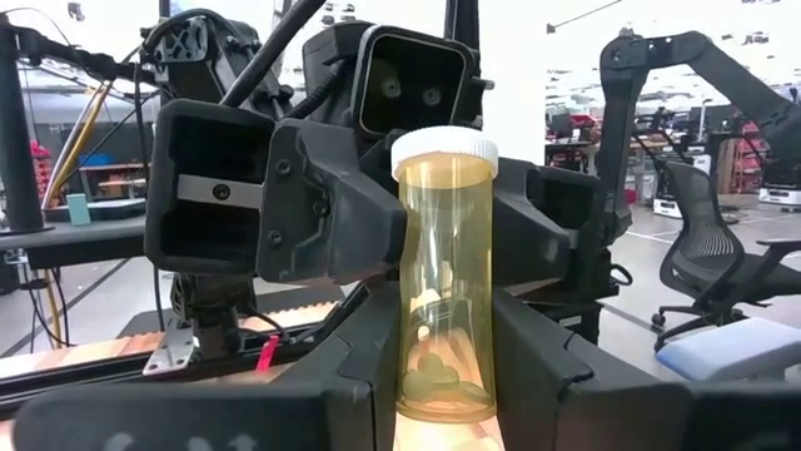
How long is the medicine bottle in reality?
6.2cm.

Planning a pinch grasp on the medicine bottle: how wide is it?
2.0cm.

